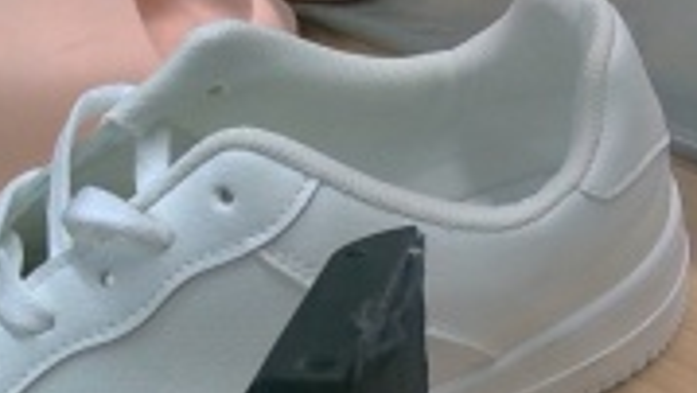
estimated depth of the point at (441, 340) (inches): 7.6
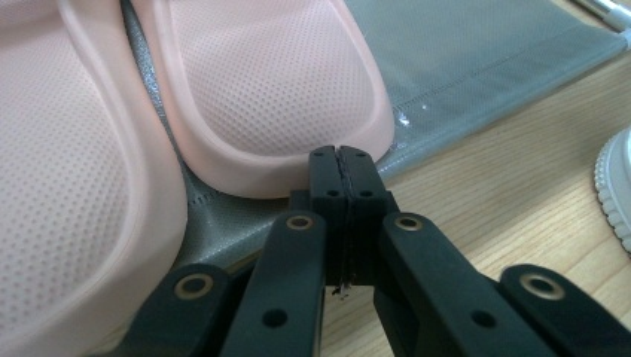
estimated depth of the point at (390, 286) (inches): 2.9
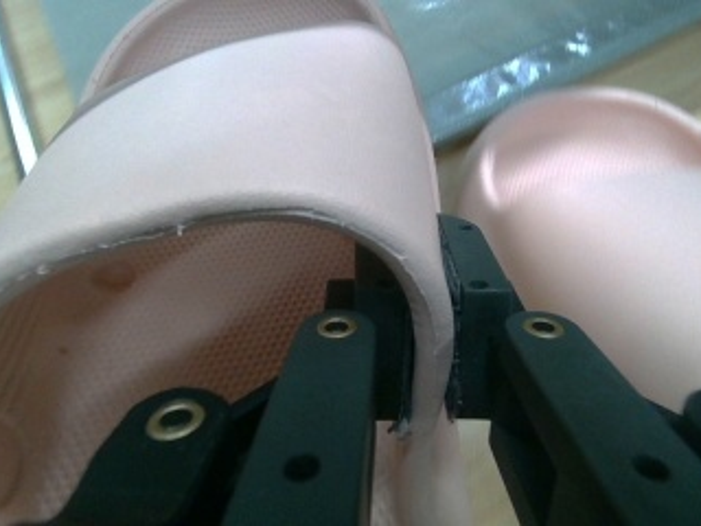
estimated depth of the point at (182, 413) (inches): 2.6
